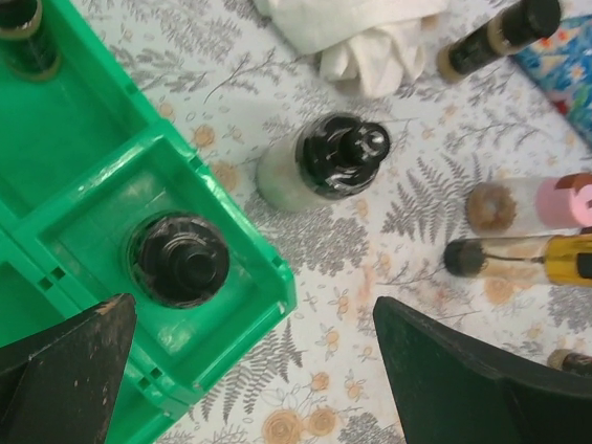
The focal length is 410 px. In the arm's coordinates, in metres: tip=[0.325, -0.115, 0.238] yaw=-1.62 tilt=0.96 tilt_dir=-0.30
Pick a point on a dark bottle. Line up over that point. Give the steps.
Dark bottle: at (176, 250)
Going straight down, the gripper lands at: (202, 292)
Gap right in the image ~ -0.016 m
Gap up in the image ~ 0.023 m
Image right, in the arm's axes = (cos(yaw), sin(yaw)) = (cos(-1.62), sin(-1.62)) = (-0.049, -0.999)
Image up, in the arm's axes = (-sin(yaw), cos(yaw)) = (0.999, -0.049)
Move = gap right * image right + gap up * image up = -0.016 * (-0.049, -0.999) + 0.023 * (0.999, -0.049) = (0.024, 0.015) m
New position = tip + move = (0.325, -0.115) + (0.024, 0.015) = (0.349, -0.100) m
Distance to move = sqrt(0.024**2 + 0.015**2) = 0.028 m
Lined up before the move (within 0.02 m)? 0.028 >= 0.02, so no
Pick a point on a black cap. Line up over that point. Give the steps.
Black cap: at (532, 20)
Going straight down, the gripper lands at: (202, 292)
Gap right in the image ~ 0.269 m
Gap up in the image ~ 0.217 m
Image right, in the arm's axes = (cos(yaw), sin(yaw)) = (cos(-1.62), sin(-1.62)) = (-0.049, -0.999)
Image up, in the arm's axes = (-sin(yaw), cos(yaw)) = (0.999, -0.049)
Move = gap right * image right + gap up * image up = 0.269 * (-0.049, -0.999) + 0.217 * (0.999, -0.049) = (0.204, -0.279) m
New position = tip + move = (0.325, -0.115) + (0.204, -0.279) = (0.529, -0.394) m
Distance to move = sqrt(0.204**2 + (-0.279)**2) = 0.346 m
Lined up before the move (within 0.02 m)? 0.346 >= 0.02, so no
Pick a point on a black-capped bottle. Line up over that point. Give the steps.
Black-capped bottle: at (327, 162)
Going straight down, the gripper lands at: (202, 292)
Gap right in the image ~ 0.081 m
Gap up in the image ~ 0.083 m
Image right, in the arm's axes = (cos(yaw), sin(yaw)) = (cos(-1.62), sin(-1.62)) = (-0.049, -0.999)
Image up, in the arm's axes = (-sin(yaw), cos(yaw)) = (0.999, -0.049)
Move = gap right * image right + gap up * image up = 0.081 * (-0.049, -0.999) + 0.083 * (0.999, -0.049) = (0.079, -0.085) m
New position = tip + move = (0.325, -0.115) + (0.079, -0.085) = (0.404, -0.200) m
Distance to move = sqrt(0.079**2 + (-0.085)**2) = 0.116 m
Lined up before the move (within 0.02 m)? 0.116 >= 0.02, so no
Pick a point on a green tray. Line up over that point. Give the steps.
Green tray: at (48, 170)
Going straight down, the gripper lands at: (202, 292)
Gap right in the image ~ -0.100 m
Gap up in the image ~ 0.091 m
Image right, in the arm's axes = (cos(yaw), sin(yaw)) = (cos(-1.62), sin(-1.62)) = (-0.049, -0.999)
Image up, in the arm's axes = (-sin(yaw), cos(yaw)) = (0.999, -0.049)
Move = gap right * image right + gap up * image up = -0.100 * (-0.049, -0.999) + 0.091 * (0.999, -0.049) = (0.096, 0.095) m
New position = tip + move = (0.325, -0.115) + (0.096, 0.095) = (0.421, -0.020) m
Distance to move = sqrt(0.096**2 + 0.095**2) = 0.135 m
Lined up before the move (within 0.02 m)? 0.135 >= 0.02, so no
